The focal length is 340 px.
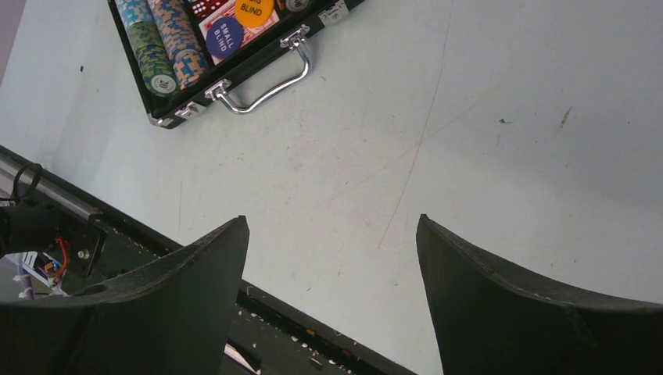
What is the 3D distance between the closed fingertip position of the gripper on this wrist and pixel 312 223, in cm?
21.4

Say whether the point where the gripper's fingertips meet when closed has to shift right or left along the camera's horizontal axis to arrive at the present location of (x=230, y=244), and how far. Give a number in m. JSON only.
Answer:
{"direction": "left", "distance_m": 0.036}

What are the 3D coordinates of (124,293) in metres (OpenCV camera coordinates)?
(-0.043, 0.022, 0.069)

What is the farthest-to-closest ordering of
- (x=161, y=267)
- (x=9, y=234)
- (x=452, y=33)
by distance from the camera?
(x=9, y=234)
(x=452, y=33)
(x=161, y=267)

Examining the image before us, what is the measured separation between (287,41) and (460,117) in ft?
0.624

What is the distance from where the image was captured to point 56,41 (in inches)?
20.20

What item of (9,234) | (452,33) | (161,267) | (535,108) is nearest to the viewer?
(161,267)

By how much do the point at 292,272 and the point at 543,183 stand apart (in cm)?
25.9

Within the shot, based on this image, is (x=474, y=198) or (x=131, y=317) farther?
(x=474, y=198)

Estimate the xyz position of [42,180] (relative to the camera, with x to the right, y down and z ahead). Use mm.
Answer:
(-431, -10, 493)

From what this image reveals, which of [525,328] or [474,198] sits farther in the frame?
[474,198]

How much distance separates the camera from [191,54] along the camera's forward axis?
374 millimetres

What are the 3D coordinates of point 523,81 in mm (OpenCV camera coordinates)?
(171, -96, 302)

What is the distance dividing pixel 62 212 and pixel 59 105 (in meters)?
0.166

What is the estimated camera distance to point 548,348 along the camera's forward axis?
0.060 metres

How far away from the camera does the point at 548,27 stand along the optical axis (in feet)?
0.978

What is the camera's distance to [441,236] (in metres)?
0.118

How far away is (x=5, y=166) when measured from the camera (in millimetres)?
530

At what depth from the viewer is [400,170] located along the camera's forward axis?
33.3 cm

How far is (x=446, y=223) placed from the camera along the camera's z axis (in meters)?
0.317

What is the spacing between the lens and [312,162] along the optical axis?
1.196 feet

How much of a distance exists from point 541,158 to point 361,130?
0.167 m

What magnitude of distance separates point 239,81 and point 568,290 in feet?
1.239

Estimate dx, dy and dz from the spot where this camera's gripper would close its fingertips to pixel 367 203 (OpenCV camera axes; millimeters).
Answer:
(35, -1, 193)

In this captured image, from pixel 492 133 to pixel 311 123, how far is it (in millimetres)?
181

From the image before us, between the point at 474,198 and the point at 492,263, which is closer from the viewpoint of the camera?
the point at 492,263

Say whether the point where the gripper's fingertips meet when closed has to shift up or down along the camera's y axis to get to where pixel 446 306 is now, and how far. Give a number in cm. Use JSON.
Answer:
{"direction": "down", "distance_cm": 2.2}
